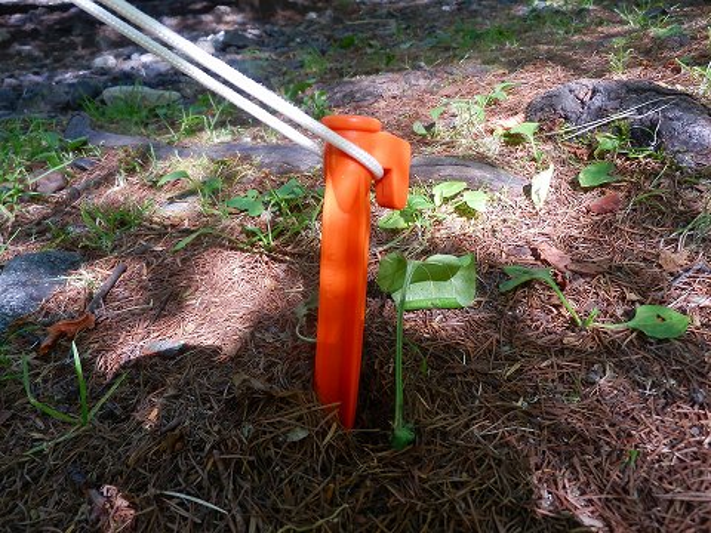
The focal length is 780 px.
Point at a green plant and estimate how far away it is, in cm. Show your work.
Pixel: (422, 295)
Edges: (393, 446), (436, 255)
Size in pixels = √((436 - 393)² + (446 - 255)²) = 196 px
Physical size ≈ 13.9 cm
Depth = focal length × physical size / size in pixels = 780 × 13.9 / 196 = 55.3 cm
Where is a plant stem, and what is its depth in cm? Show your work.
Pixel: (400, 350)
Edges: (396, 430), (408, 261)
Size in pixels = √((408 - 396)² + (430 - 261)²) = 169 px
Physical size ≈ 10.8 cm
Depth = focal length × physical size / size in pixels = 780 × 10.8 / 169 = 49.8 cm
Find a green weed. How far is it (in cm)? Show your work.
Pixel: (82, 396)
Edges: (25, 388), (107, 400)
Size in pixels = √((107 - 25)² + (400 - 388)²) = 83 px
Physical size ≈ 5.5 cm
Depth = focal length × physical size / size in pixels = 780 × 5.5 / 83 = 51.7 cm
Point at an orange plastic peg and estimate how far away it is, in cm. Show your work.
Pixel: (350, 252)
Edges: (341, 421), (368, 119)
Size in pixels = √((368 - 341)² + (421 - 119)²) = 303 px
Physical size ≈ 18.5 cm
Depth = focal length × physical size / size in pixels = 780 × 18.5 / 303 = 47.6 cm
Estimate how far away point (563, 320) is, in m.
0.58
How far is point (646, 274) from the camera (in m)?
0.61
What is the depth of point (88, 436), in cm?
52.2
